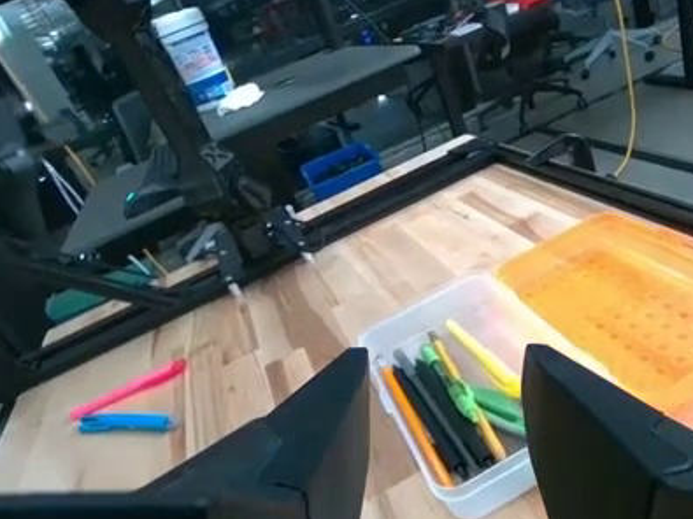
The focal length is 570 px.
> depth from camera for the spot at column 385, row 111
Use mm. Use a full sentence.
The camera is separated from the spot at column 385, row 111 by 3648 millimetres.
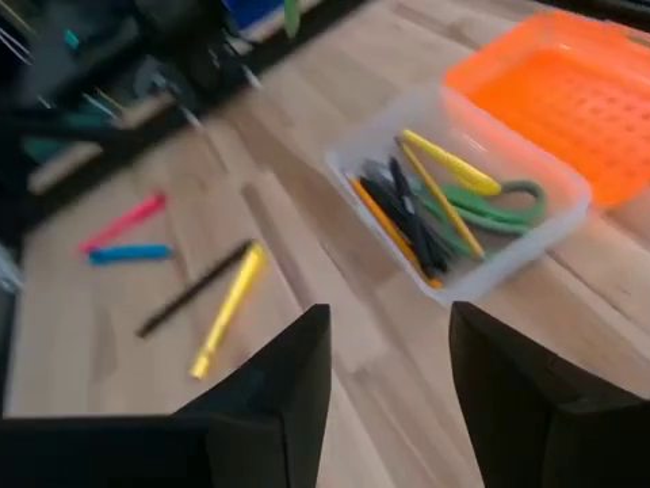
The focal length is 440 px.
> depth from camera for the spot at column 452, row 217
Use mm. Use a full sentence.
The camera is separated from the spot at column 452, row 217 by 337 millimetres.
